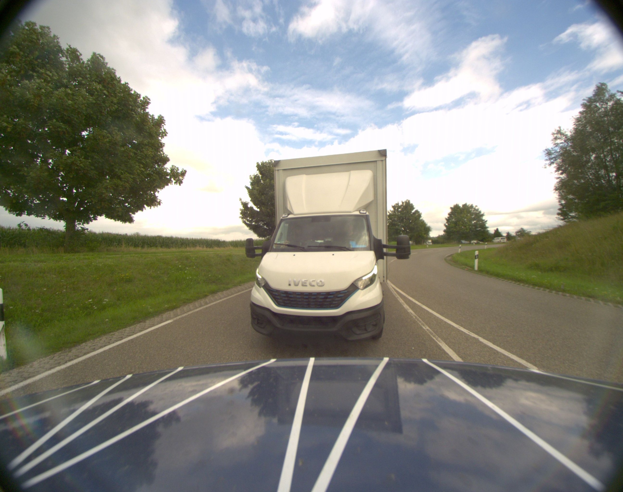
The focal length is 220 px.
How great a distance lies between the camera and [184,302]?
6.31 m

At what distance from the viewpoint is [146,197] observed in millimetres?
12718

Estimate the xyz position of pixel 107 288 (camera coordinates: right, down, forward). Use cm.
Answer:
(-610, 119, 649)

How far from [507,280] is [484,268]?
10.0ft

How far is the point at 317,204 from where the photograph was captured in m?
4.26

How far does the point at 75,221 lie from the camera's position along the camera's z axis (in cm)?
1102

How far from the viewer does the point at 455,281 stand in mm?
9532

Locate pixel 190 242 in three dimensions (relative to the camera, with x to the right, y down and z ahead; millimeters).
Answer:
(-16687, -848, 29870)

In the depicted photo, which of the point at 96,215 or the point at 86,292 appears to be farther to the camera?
the point at 96,215

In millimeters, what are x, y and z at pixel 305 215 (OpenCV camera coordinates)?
(-146, -627, 4204)

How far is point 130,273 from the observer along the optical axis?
24.6 ft

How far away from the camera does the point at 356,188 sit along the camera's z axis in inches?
172

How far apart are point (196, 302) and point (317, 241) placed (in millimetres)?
4440

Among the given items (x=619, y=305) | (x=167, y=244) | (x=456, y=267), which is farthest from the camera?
(x=167, y=244)

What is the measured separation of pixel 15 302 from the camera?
4824 mm

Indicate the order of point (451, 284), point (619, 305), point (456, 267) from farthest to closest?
point (456, 267) > point (451, 284) > point (619, 305)

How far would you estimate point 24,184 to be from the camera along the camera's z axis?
10.1 m

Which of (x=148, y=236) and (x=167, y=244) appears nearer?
(x=148, y=236)

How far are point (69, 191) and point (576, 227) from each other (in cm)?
3099

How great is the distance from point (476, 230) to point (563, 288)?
59.4 metres

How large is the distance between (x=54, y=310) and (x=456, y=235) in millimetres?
74441

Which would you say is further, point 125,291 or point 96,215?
point 96,215

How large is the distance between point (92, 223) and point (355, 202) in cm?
1467
